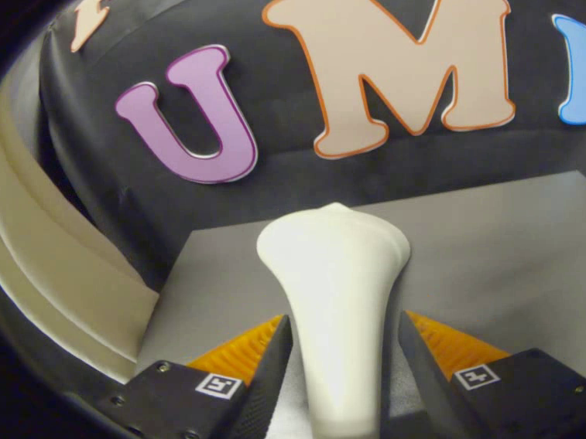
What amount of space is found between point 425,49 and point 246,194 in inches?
16.22

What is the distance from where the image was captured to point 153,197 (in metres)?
0.532

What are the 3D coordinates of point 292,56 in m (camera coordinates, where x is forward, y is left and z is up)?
(0.260, 0.016, 0.243)

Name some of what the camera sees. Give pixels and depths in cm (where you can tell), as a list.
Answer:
- white garment steamer (334, 288)
- cream garment (62, 258)
- black cloth wall (310, 165): 39.7 cm
- grey table (526, 265): 14.7 cm

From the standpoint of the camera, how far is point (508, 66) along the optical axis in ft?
0.592

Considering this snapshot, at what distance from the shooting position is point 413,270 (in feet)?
0.649

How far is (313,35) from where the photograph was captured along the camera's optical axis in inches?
9.06

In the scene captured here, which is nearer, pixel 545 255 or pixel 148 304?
pixel 545 255

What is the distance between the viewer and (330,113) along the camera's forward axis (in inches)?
12.51

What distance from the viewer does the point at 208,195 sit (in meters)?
0.499

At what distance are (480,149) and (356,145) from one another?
0.210 m

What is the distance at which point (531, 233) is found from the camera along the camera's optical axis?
0.544 feet

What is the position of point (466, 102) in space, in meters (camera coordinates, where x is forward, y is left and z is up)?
(0.253, -0.237, 0.195)

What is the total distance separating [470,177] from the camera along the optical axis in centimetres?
34.9

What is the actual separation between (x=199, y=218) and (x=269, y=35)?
0.455 meters

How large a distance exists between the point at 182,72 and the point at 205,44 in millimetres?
62

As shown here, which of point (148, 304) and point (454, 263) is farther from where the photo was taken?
point (148, 304)

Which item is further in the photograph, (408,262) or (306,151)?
(306,151)
